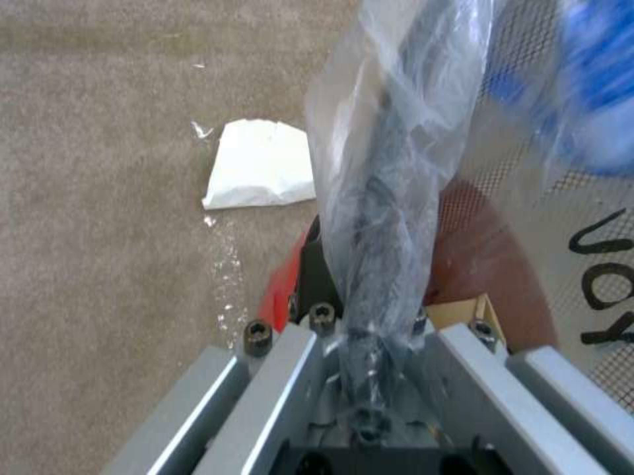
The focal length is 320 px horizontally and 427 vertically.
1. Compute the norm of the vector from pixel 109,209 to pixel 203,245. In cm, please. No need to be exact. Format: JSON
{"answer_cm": 14}
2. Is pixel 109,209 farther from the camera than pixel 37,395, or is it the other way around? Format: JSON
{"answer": "pixel 109,209"}
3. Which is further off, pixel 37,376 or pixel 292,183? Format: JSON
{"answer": "pixel 292,183"}
